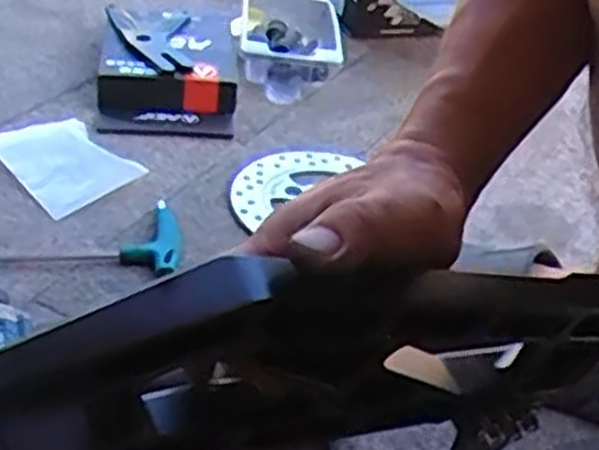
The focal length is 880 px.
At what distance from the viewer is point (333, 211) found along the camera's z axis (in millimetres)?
314

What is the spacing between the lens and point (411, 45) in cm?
106.3

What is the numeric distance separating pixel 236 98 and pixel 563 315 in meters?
0.539

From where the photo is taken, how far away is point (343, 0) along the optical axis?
42.89 inches

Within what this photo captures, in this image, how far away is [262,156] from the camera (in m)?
0.830

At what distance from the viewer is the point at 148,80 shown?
862 millimetres

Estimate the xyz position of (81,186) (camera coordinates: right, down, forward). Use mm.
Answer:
(-185, -33, 735)

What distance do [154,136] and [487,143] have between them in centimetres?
48.7

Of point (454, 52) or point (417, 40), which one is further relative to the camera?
point (417, 40)

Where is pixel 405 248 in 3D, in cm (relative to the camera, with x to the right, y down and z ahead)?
(3.9, 0.8, 32.9)

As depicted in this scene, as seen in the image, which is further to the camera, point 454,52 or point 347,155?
point 347,155

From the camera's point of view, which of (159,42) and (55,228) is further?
(159,42)

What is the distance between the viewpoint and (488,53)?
1.249ft

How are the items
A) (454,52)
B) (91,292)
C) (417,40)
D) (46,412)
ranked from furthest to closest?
1. (417,40)
2. (91,292)
3. (454,52)
4. (46,412)

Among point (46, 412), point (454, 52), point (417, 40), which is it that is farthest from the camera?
point (417, 40)

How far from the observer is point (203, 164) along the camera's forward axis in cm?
81.4

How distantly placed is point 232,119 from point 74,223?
22.7cm

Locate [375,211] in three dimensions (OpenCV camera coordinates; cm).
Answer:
(2.7, -0.5, 31.6)

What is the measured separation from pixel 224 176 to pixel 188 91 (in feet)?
0.383

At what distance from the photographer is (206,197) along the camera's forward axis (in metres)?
0.766

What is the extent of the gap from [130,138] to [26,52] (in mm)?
214

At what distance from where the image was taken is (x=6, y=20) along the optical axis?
38.37 inches

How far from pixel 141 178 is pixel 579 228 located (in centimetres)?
39.3
